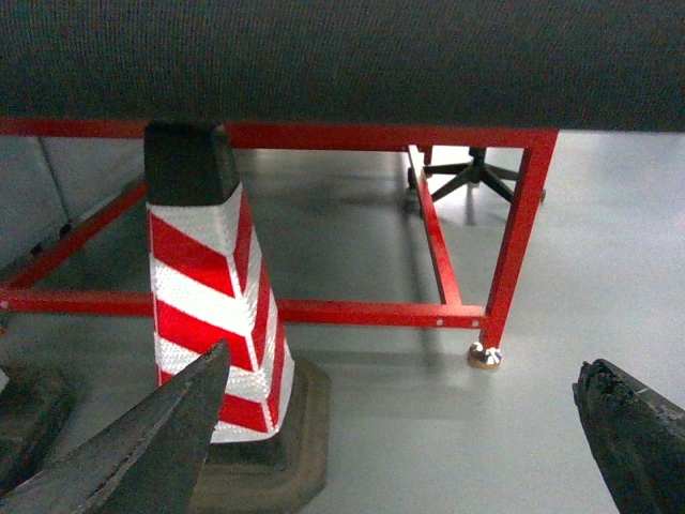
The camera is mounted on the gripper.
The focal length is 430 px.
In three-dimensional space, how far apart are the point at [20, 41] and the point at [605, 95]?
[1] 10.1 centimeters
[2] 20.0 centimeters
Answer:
[2] 20.0 centimeters
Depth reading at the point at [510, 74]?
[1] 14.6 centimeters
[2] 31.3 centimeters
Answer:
[1] 14.6 centimeters
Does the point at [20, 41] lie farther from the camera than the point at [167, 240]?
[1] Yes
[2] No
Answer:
[2] No
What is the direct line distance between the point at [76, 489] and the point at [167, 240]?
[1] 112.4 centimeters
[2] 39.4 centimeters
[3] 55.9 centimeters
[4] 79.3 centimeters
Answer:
[3] 55.9 centimeters
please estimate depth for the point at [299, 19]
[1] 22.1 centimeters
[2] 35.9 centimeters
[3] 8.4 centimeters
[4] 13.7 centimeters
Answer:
[4] 13.7 centimeters
